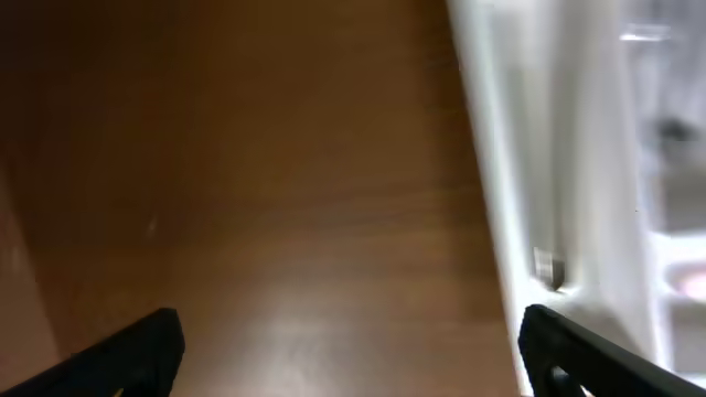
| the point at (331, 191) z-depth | 33.7 cm |
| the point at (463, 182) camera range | 30.5 cm |
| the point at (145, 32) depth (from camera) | 35.9 cm |
